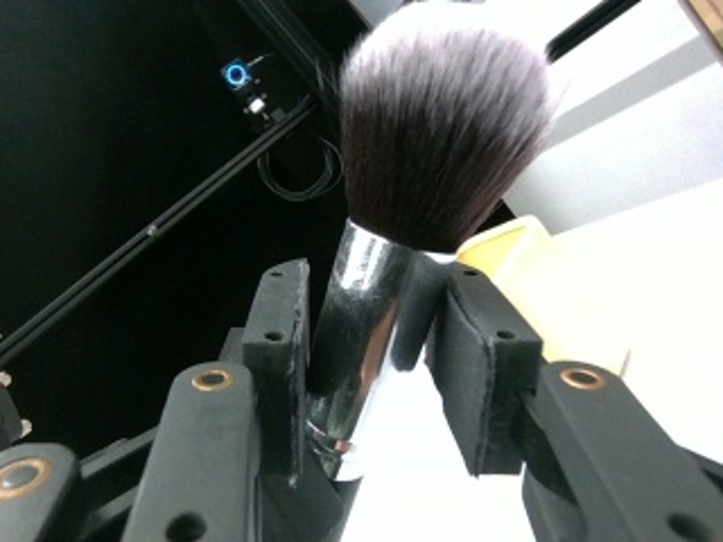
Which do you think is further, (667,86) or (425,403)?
(667,86)

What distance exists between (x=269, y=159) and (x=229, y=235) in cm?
23.7

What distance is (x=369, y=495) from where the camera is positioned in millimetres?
397

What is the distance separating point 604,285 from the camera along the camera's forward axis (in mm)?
406

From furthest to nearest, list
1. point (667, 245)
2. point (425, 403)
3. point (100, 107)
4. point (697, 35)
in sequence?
point (697, 35)
point (100, 107)
point (425, 403)
point (667, 245)

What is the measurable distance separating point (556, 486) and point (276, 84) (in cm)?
132.8

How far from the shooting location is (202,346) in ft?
3.77

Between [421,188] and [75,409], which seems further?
[75,409]

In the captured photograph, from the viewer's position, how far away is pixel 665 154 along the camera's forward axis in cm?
138.1

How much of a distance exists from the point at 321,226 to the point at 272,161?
218 mm

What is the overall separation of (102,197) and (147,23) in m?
0.43

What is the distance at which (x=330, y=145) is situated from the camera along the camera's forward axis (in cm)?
132.8

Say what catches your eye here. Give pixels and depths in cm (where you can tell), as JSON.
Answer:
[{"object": "bristles", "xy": [443, 136]}, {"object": "silver ferrule", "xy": [364, 306], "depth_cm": 8.4}]

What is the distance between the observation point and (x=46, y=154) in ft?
3.31

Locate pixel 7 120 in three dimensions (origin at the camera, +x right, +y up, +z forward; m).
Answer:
(-0.746, 0.318, 0.981)

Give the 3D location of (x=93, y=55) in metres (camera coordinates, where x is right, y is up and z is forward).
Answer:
(-0.607, 0.490, 1.068)

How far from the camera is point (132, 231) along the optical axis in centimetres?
108.2

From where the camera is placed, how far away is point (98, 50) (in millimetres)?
1074
